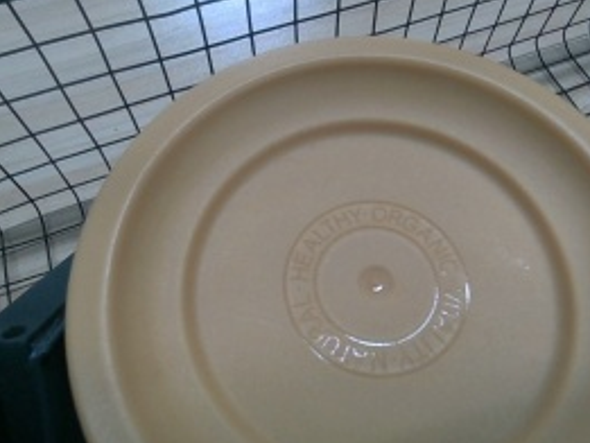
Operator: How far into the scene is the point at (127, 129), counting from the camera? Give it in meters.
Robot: 0.178
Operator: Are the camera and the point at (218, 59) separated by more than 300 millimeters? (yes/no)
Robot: no
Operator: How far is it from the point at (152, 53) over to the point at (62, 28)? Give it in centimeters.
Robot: 4.0
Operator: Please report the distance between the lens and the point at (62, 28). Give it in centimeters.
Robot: 19.9
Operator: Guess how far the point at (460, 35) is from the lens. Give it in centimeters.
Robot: 19.8
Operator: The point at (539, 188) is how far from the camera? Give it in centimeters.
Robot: 6.5
